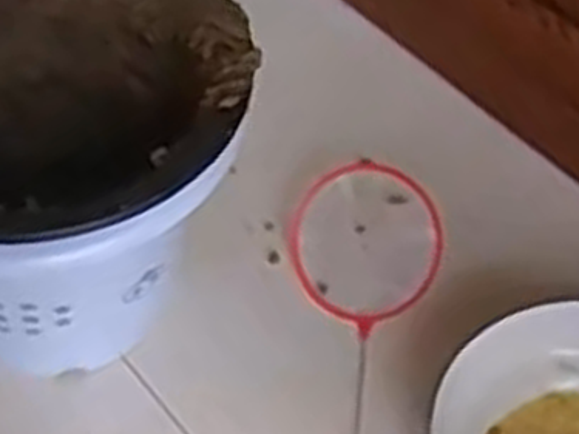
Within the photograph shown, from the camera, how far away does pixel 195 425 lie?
2.781 ft

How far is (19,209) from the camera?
0.680 meters

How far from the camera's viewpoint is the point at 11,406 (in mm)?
840

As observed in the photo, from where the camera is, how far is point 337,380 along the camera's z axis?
879mm

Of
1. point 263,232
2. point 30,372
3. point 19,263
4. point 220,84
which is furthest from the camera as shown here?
point 263,232

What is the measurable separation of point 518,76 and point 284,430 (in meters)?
0.346

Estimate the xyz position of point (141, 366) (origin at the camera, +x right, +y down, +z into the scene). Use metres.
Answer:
(-0.105, 0.106, 0.871)

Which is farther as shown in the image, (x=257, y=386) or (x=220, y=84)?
(x=257, y=386)

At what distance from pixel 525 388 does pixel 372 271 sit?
13.4 cm

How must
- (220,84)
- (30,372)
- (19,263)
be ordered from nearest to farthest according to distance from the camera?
(19,263) → (220,84) → (30,372)

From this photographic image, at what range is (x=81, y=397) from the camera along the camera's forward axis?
85.0 centimetres

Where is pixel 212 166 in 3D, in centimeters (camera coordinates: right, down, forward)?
(-4.4, -2.9, 70.5)

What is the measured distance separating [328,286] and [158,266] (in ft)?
0.526

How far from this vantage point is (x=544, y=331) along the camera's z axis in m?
0.849

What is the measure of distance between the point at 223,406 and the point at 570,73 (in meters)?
0.354

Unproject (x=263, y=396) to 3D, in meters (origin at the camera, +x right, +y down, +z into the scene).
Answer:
(-0.019, 0.124, 0.868)

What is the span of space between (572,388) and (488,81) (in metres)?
0.288

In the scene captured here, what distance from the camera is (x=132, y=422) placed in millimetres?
843

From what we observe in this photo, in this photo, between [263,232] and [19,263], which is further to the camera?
[263,232]

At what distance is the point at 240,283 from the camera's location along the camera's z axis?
0.918 meters

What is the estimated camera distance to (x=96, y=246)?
68.6cm

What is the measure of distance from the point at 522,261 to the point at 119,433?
1.060ft

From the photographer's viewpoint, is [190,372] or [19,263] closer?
[19,263]
